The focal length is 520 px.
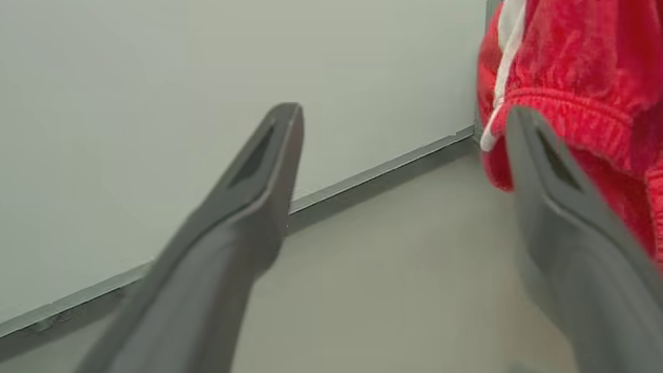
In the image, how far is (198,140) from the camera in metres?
0.587

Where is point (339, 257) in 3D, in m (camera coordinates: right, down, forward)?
(0.014, 0.094, 0.723)

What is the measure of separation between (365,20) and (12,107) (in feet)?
1.202

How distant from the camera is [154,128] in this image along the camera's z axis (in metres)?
0.556

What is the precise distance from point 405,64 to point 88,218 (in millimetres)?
408

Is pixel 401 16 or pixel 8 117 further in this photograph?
pixel 401 16

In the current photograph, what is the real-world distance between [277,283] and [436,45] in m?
0.375

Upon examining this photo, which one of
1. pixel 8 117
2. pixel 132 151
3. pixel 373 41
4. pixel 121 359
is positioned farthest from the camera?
pixel 373 41

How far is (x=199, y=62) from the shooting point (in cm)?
53.4

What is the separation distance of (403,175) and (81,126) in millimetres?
475

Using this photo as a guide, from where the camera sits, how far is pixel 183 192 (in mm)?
620

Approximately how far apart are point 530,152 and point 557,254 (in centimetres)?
2.0

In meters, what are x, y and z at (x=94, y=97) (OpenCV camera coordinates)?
(-0.226, -0.086, 0.507)

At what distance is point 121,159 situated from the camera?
0.558 meters

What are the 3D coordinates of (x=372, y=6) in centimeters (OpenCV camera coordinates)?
(4.8, -21.3, 58.8)

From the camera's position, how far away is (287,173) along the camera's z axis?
0.101 m

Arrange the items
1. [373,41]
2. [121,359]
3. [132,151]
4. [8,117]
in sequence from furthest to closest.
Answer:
[373,41], [132,151], [8,117], [121,359]

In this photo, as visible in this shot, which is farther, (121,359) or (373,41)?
(373,41)

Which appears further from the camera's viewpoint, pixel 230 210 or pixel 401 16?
pixel 401 16

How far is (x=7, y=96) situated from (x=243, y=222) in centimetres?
47.7

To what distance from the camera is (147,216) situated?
0.615 metres

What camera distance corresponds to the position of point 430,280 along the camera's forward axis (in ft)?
2.231

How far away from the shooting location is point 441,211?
2.506 ft
